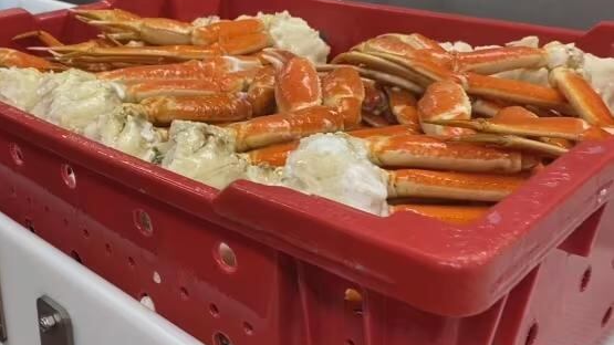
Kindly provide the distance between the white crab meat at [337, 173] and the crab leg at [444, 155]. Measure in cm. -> about 10.0 centimetres
